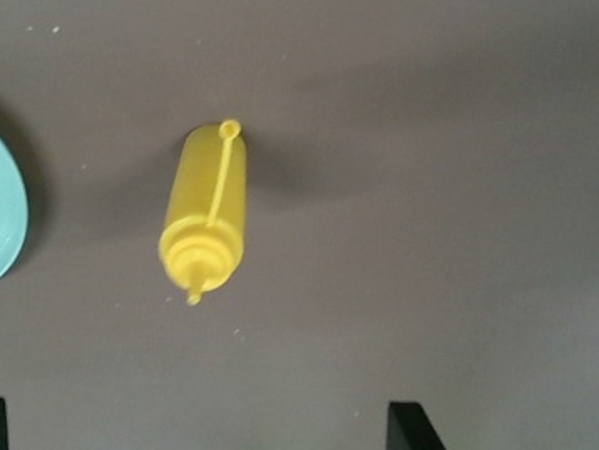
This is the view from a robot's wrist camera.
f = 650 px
What's the depth of the surface at (563, 273) in this frame?
A. 102.0 cm
B. 55.8 cm
B.
Find the distance between the surface at (472, 445) and the surface at (410, 352).
A. 8.4 cm
B. 14.1 cm
B.
Which of these two is further from the camera: the surface at (390, 159), the surface at (19, 427)?
A. the surface at (390, 159)
B. the surface at (19, 427)
B.
